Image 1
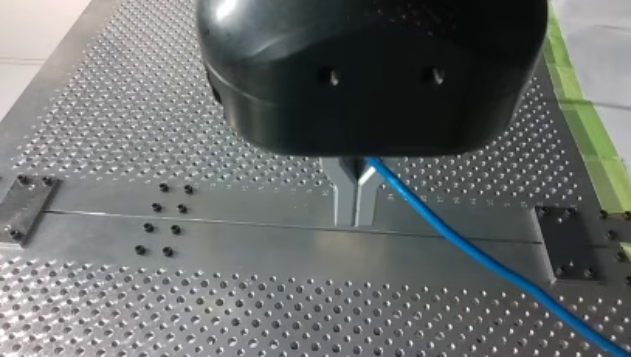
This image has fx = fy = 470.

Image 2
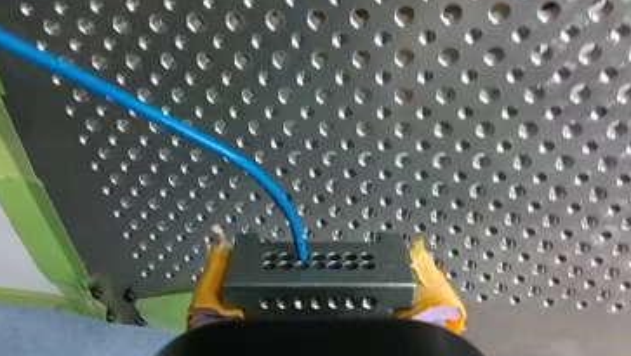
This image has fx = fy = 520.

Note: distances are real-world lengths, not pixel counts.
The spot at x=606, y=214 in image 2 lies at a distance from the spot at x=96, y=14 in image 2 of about 286 millimetres.
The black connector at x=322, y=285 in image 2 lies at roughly 119 millimetres from the camera.
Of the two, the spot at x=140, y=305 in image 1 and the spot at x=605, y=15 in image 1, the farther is the spot at x=605, y=15 in image 1.
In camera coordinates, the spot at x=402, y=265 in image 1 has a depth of 509 millimetres.
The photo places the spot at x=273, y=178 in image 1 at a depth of 590 millimetres.
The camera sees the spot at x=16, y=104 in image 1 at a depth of 677 millimetres.
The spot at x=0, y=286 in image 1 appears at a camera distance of 485 millimetres.
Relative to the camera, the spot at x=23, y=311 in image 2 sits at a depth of 484 millimetres.
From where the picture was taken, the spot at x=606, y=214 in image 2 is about 286 millimetres away.
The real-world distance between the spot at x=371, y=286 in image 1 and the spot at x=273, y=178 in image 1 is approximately 187 millimetres.
